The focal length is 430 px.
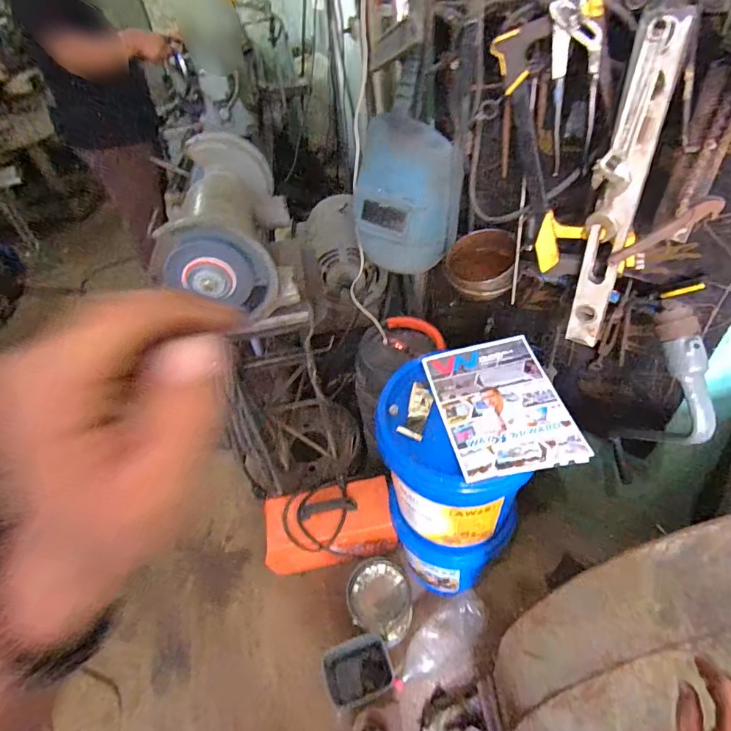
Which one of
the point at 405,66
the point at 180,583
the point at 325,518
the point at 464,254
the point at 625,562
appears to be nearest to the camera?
the point at 625,562

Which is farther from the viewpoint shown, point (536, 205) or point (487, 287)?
point (487, 287)

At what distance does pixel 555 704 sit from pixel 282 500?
0.87m

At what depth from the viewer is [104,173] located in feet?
7.02

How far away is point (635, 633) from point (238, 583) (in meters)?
1.23

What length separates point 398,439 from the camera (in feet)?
2.65

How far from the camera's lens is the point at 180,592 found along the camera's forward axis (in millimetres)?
1473

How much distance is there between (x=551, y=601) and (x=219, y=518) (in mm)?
1294

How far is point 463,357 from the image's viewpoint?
35.06 inches

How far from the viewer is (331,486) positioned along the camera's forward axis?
133.6 centimetres

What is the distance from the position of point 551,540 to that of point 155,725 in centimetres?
130.3

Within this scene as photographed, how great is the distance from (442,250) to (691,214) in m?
0.47

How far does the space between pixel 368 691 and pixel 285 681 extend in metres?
0.30

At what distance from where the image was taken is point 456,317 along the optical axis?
3.858 ft

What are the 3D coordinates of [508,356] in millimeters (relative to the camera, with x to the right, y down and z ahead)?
(293, -19, 882)

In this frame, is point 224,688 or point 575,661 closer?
point 575,661

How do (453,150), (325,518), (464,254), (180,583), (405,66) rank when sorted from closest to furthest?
(405,66) < (453,150) < (464,254) < (325,518) < (180,583)

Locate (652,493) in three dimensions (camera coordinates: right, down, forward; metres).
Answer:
(0.720, 0.321, 1.075)

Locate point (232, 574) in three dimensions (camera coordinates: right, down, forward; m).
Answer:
(-0.459, 0.719, 1.478)

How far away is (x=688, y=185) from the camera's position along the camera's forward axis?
1.949 feet

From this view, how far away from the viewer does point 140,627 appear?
1439 millimetres

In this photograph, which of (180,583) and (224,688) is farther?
(180,583)

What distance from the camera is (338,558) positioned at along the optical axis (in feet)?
4.12
